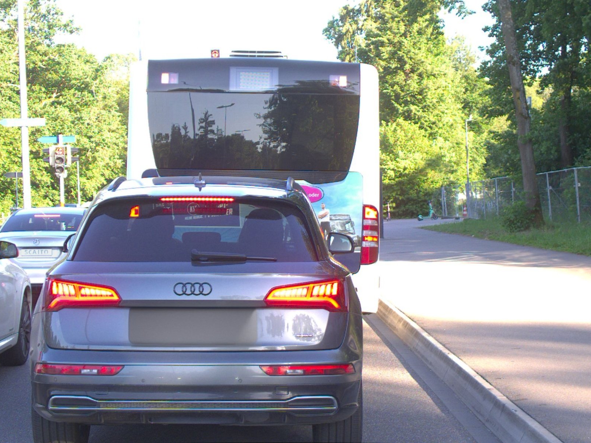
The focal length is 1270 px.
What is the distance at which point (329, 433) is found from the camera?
7082mm

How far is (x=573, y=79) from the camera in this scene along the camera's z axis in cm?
4684

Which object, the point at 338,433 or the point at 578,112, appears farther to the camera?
the point at 578,112

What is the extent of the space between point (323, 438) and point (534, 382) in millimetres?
2606

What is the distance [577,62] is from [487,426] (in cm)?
3931

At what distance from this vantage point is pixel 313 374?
6.58 m

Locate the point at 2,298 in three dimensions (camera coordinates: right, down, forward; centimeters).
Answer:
(-229, 60, 985)

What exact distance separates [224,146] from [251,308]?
5.93 m

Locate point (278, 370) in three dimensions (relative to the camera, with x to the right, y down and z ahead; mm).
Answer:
(-87, 767, 6572)

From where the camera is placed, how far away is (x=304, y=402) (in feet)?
21.5

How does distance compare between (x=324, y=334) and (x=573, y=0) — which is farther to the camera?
(x=573, y=0)

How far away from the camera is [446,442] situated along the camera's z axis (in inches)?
319

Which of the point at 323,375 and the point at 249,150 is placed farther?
the point at 249,150

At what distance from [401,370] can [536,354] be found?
1193 millimetres

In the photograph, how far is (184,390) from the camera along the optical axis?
644 cm

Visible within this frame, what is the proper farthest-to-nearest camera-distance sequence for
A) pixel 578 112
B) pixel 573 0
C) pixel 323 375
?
pixel 578 112 → pixel 573 0 → pixel 323 375

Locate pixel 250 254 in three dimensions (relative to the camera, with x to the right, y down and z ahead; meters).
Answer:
(-0.24, 0.18, 6.74)

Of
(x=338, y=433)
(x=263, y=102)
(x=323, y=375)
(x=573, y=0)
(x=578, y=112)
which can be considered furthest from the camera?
(x=578, y=112)

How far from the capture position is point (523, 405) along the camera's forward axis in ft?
27.4

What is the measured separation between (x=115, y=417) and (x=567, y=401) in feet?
10.8

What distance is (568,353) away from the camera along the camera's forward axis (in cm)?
1089

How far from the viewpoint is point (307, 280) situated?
6645mm

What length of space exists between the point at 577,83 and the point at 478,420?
127ft
